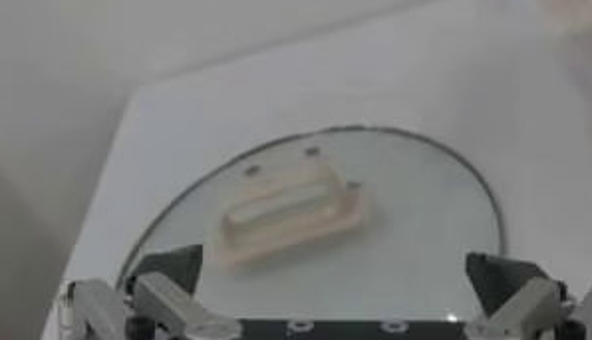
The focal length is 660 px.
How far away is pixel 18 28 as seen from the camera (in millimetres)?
715

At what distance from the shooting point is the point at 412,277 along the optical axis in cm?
42.6

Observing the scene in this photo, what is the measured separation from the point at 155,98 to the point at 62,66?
0.119m

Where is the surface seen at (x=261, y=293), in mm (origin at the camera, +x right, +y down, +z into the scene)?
(-23, 82, 450)

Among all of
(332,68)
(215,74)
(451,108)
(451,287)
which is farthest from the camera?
(215,74)

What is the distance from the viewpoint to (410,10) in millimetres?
710

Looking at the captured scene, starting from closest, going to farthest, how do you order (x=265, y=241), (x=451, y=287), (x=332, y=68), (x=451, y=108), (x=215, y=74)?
(x=451, y=287)
(x=265, y=241)
(x=451, y=108)
(x=332, y=68)
(x=215, y=74)

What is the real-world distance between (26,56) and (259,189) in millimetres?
412

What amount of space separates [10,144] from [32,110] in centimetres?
6.1

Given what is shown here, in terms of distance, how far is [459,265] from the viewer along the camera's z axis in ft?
1.382

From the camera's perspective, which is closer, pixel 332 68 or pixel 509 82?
pixel 509 82

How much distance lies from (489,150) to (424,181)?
6.0 centimetres

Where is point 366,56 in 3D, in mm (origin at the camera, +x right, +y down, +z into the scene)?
(72, -116, 662)

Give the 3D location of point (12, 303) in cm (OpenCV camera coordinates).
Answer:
(-41.3, 19.2, 97.7)

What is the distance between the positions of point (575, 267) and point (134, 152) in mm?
425

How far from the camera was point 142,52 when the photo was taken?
0.739 meters

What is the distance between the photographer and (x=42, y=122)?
2.590 feet

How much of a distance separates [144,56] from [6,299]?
46.0 cm

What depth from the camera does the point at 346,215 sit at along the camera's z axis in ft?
1.470

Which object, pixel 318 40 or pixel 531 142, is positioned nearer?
pixel 531 142

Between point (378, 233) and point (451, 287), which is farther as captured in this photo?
point (378, 233)

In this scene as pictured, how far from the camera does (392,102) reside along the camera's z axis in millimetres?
586

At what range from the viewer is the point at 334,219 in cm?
44.8
